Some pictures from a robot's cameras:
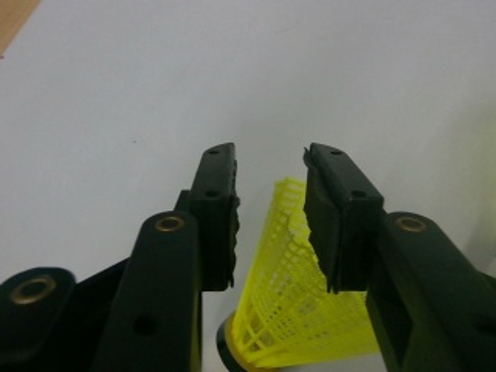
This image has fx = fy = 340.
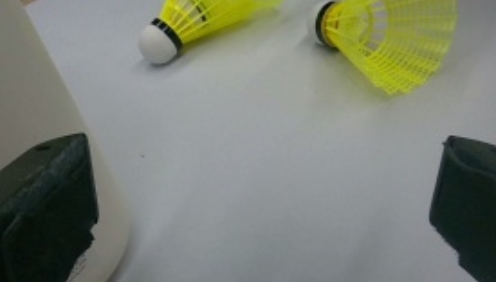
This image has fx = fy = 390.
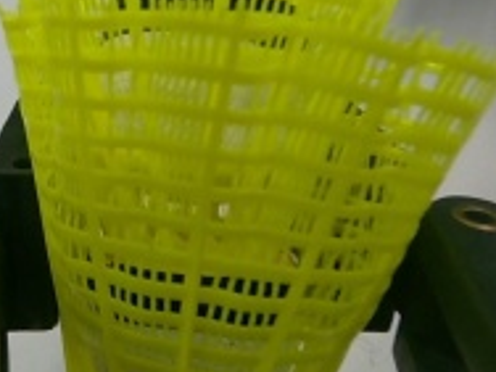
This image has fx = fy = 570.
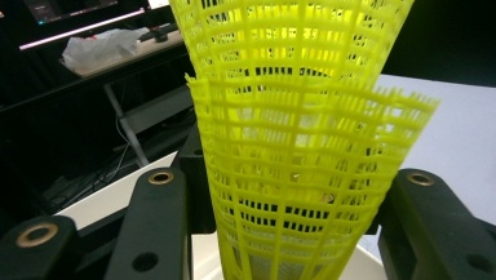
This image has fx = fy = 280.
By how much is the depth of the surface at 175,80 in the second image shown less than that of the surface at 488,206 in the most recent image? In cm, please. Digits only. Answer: 6
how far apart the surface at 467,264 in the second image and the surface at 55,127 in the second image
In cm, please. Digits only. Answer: 12
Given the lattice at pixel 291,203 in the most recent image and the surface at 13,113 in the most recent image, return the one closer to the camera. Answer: lattice at pixel 291,203 in the most recent image
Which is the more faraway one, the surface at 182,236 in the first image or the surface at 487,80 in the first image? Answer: surface at 487,80 in the first image
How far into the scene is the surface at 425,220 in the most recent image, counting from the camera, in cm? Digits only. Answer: 6
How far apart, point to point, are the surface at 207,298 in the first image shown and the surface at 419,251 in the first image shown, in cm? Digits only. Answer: 11
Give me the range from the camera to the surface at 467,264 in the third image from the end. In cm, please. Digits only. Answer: 8
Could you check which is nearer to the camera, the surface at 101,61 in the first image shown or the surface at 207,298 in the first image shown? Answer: surface at 207,298 in the first image shown
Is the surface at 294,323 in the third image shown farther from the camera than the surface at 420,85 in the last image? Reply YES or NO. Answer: NO
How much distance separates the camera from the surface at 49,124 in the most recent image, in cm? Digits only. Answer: 135
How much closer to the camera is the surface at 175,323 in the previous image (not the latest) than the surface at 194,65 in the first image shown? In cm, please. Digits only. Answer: 11
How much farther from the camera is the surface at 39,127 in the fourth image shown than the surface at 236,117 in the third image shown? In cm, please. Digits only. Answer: 127
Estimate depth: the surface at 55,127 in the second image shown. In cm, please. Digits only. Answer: 13
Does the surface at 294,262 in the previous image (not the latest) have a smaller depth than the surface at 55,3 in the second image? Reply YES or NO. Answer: YES
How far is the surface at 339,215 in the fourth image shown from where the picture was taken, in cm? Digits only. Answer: 7
